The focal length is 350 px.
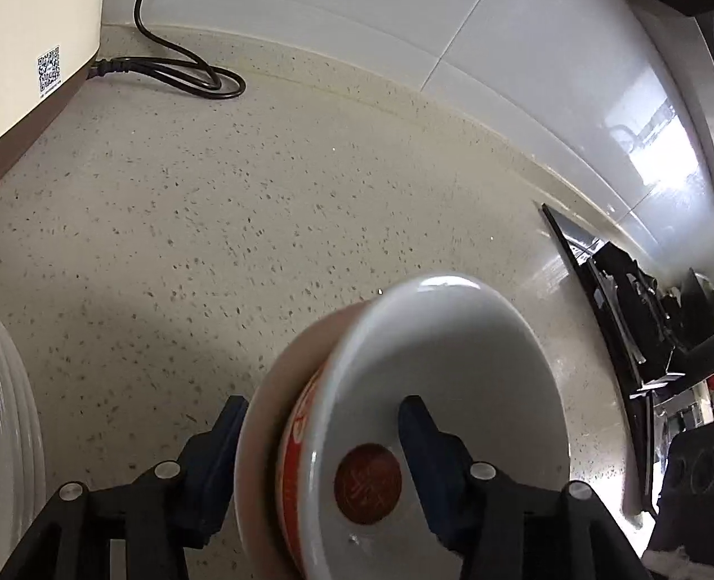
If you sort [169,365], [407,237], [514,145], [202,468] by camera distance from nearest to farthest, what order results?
1. [202,468]
2. [169,365]
3. [407,237]
4. [514,145]

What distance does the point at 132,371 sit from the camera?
0.395 feet

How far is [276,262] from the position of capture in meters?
0.189

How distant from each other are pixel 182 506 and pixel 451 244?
0.868 feet

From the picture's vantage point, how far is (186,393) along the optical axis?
12.7cm

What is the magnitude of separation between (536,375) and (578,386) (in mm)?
189

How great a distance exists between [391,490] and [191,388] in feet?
0.301

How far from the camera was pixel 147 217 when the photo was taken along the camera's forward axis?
0.166 metres

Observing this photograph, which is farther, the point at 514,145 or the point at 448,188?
the point at 514,145

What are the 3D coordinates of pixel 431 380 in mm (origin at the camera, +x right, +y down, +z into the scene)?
(30, 35, 134)

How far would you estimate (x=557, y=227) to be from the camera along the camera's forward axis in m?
0.433

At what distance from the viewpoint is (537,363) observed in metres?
0.129

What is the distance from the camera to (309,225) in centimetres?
21.8

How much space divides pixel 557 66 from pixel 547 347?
1.237 ft

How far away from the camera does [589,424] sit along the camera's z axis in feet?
0.796

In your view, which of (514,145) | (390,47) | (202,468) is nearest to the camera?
(202,468)

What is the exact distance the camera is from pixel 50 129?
0.542ft

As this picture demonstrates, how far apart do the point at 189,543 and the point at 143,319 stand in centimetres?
10.7

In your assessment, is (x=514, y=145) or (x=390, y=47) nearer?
(x=390, y=47)

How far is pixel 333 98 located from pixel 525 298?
11.36 inches

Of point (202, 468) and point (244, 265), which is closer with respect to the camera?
point (202, 468)

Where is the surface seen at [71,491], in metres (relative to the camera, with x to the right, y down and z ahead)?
(-0.068, 0.048, 0.052)

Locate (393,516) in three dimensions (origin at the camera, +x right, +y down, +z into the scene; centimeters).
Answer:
(1.6, 8.9, 11.7)
